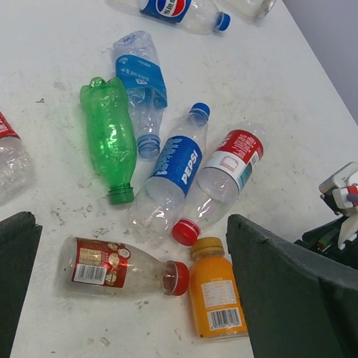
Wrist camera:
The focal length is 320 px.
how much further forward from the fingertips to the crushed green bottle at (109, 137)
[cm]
21.0
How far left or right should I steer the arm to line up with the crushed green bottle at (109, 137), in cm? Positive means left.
3.7
